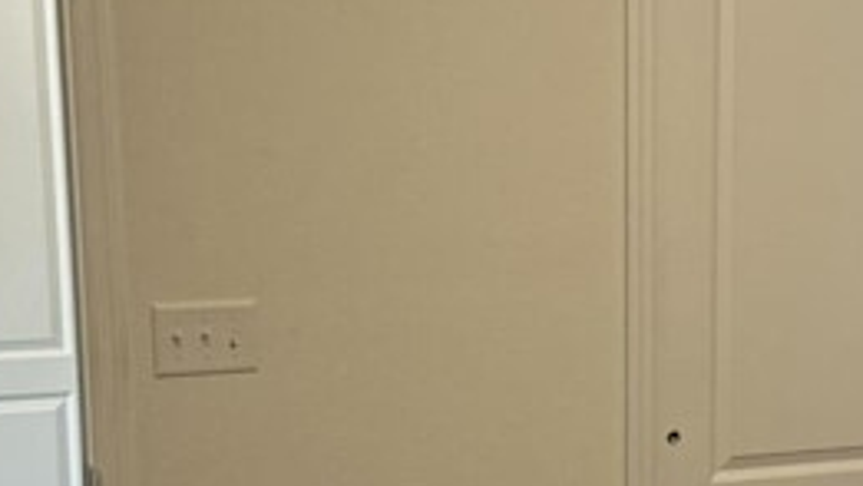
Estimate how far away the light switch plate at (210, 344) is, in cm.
309.6
